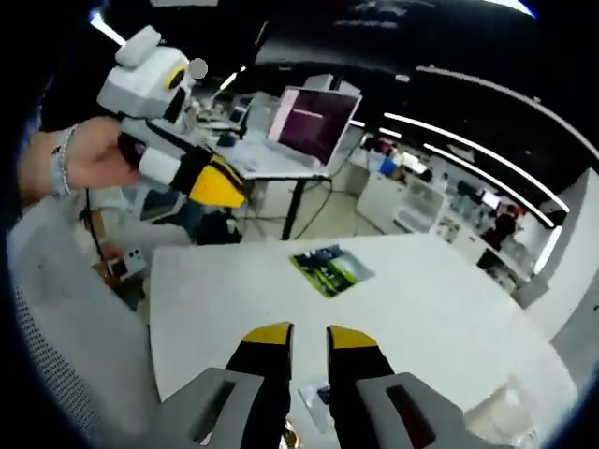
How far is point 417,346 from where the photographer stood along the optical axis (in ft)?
0.876

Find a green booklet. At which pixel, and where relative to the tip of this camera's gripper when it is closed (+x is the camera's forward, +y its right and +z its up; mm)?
[329, 267], offset (271, 26, -13)

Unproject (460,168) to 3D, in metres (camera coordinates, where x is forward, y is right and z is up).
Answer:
(4.131, 4.079, 1.790)

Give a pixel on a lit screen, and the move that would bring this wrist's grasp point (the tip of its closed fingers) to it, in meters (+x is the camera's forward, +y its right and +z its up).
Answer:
[316,122], offset (0.399, 0.004, 0.390)

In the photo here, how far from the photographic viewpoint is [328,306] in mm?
307

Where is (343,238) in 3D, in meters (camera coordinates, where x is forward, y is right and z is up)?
(0.531, 0.084, -0.014)

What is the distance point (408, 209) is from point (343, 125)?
1664 mm

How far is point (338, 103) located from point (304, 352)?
0.583m

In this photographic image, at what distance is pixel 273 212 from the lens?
6.681 ft

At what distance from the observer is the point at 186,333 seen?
7.35 inches

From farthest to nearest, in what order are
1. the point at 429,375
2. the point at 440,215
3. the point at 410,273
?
the point at 440,215
the point at 410,273
the point at 429,375

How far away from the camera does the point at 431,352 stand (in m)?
0.258

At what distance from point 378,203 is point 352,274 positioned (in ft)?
8.423

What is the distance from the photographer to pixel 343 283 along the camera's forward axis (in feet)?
1.202

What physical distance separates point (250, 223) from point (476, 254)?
247.0 centimetres

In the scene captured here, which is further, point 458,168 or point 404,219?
point 458,168

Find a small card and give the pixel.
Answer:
(316, 397)

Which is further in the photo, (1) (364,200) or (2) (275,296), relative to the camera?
(1) (364,200)

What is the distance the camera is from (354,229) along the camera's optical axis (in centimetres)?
258.2

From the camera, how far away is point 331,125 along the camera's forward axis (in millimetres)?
494
